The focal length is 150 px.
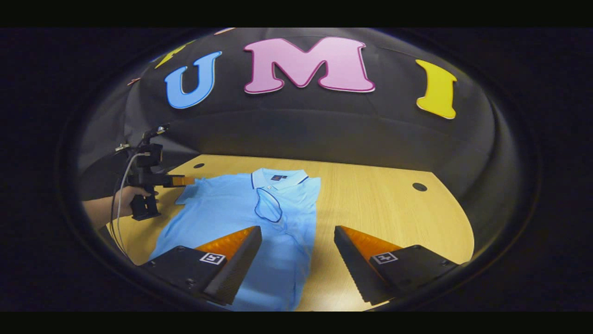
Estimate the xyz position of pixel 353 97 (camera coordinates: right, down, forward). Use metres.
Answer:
(0.171, -0.252, 0.372)

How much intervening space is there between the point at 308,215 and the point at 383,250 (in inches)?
10.44

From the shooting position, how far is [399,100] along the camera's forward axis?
0.336 meters

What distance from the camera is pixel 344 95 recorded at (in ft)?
1.233

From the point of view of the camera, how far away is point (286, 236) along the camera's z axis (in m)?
0.281

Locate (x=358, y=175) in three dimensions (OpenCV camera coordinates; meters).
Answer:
(0.225, 0.018, 0.511)

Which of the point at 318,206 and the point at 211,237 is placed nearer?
the point at 211,237

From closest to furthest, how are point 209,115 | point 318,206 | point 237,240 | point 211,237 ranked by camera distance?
point 237,240 → point 211,237 → point 318,206 → point 209,115

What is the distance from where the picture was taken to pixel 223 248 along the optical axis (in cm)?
9.5

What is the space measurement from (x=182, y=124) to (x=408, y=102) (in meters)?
0.993

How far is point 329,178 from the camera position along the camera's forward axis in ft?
1.645

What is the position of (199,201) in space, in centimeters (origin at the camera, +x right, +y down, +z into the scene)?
(-29.4, 10.5, 36.4)

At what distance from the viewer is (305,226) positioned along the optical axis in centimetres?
31.1

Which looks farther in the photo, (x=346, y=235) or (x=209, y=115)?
(x=209, y=115)

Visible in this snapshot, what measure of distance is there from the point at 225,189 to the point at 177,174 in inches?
16.25

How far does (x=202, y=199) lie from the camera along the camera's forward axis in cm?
37.3

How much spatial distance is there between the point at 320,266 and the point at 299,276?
4.7 cm

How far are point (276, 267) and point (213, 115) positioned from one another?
65.6 cm

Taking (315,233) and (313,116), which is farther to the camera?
(313,116)

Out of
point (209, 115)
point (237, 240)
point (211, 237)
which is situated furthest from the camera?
point (209, 115)

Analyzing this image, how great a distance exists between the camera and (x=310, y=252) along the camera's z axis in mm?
245

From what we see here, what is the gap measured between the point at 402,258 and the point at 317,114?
474 mm

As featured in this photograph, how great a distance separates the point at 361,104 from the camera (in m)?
0.382
